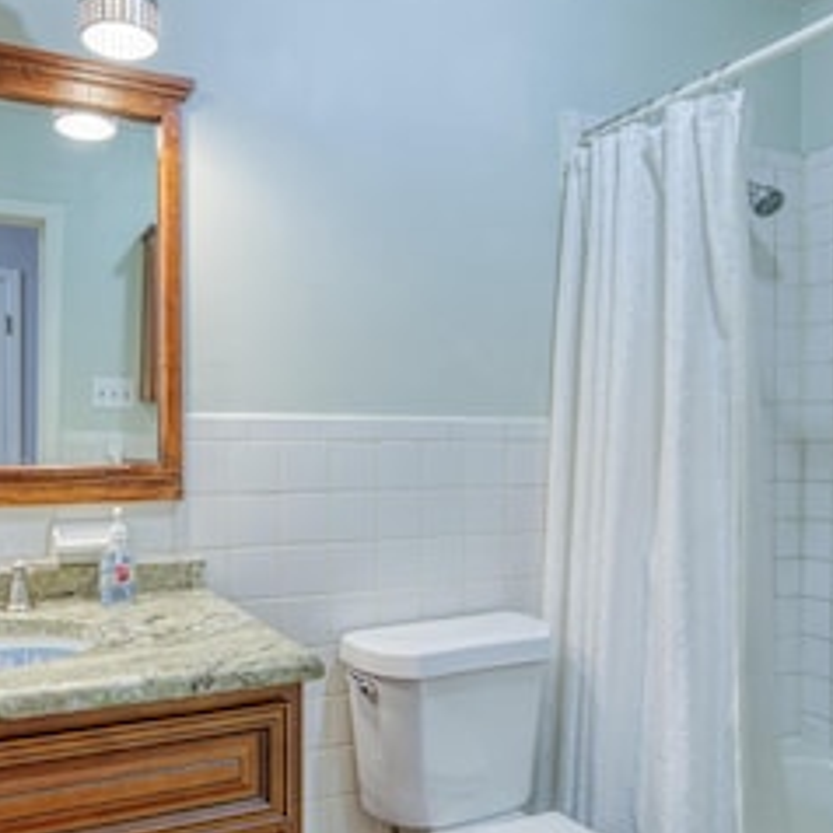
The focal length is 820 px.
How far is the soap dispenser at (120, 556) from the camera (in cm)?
146.3
